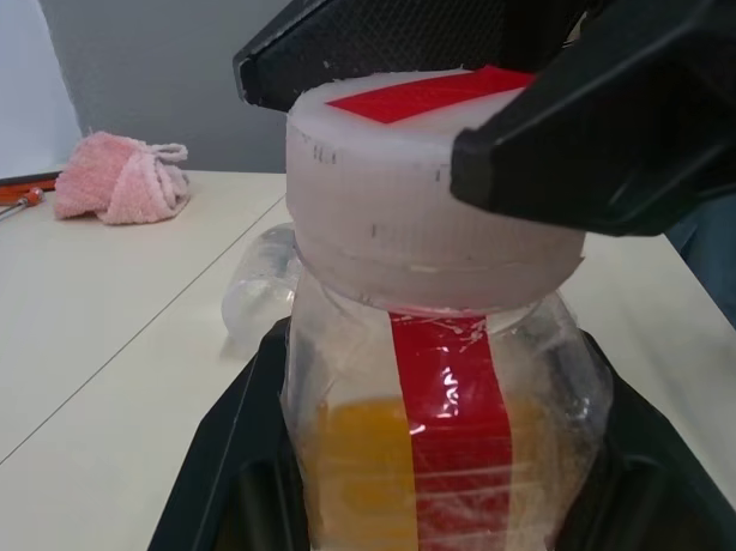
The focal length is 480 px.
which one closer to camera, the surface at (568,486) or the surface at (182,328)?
surface at (568,486)
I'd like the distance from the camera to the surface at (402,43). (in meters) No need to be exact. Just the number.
0.08
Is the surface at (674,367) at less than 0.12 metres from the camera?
no
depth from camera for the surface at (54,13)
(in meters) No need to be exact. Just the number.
0.67
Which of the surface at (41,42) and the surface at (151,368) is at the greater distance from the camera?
surface at (41,42)
